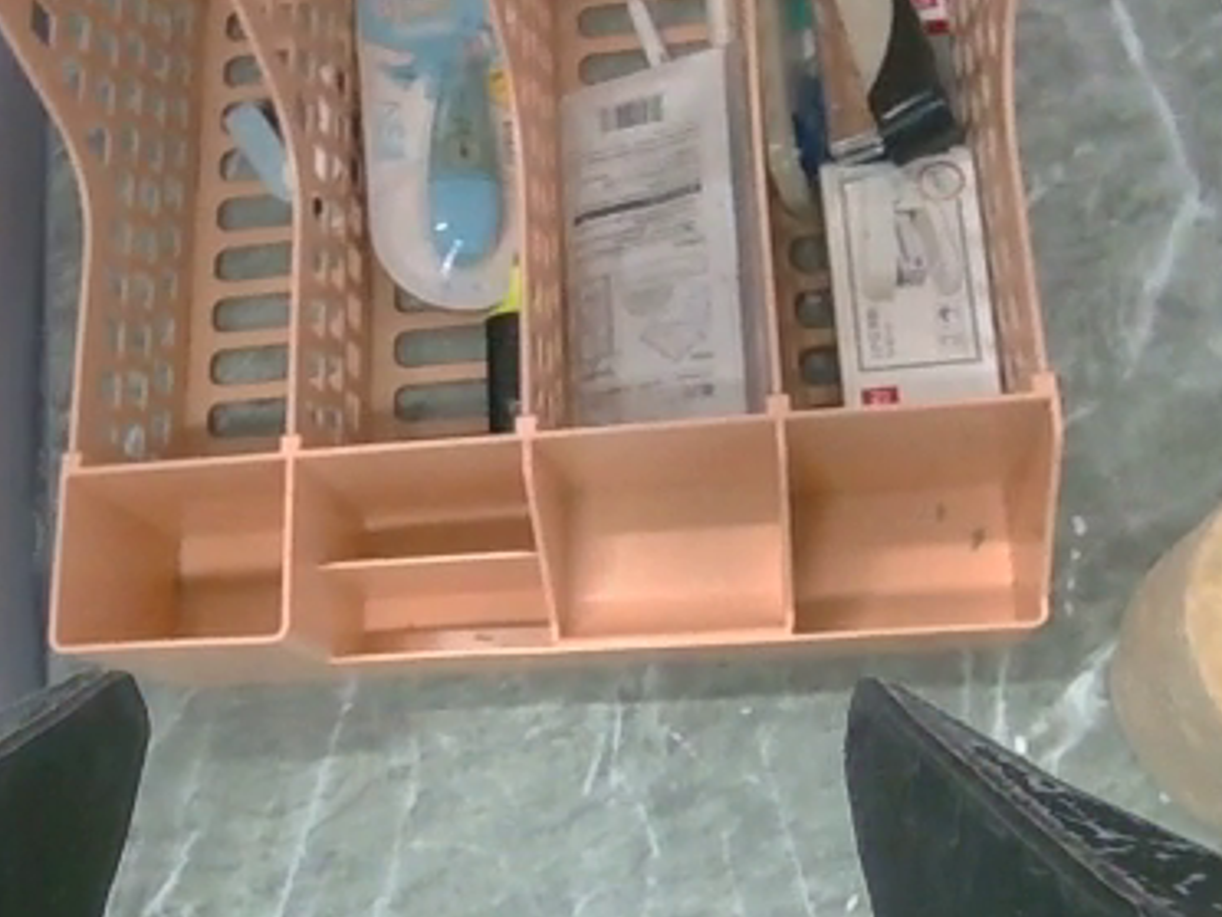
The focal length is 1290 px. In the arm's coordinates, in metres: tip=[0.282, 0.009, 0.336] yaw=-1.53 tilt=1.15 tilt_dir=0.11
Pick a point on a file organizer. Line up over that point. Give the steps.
File organizer: pixel (543, 543)
Spot straight below the gripper: (697, 852)
Error right in the image ≈ -0.044 m
Error up in the image ≈ 0.097 m
Image right, in the arm's axes = (cos(yaw), sin(yaw)) = (cos(-1.53), sin(-1.53)) = (0.041, -0.999)
Image up, in the arm's axes = (-sin(yaw), cos(yaw)) = (0.999, 0.041)
Move = error right * image right + error up * image up = -0.044 * (0.041, -0.999) + 0.097 * (0.999, 0.041) = (0.095, 0.048) m
New position = tip + move = (0.282, 0.009) + (0.095, 0.048) = (0.377, 0.057) m
Length of the move = sqrt(0.095^2 + 0.048^2) = 0.106 m
Lined up already (within 0.02 m)? 0.106 >= 0.02, so no
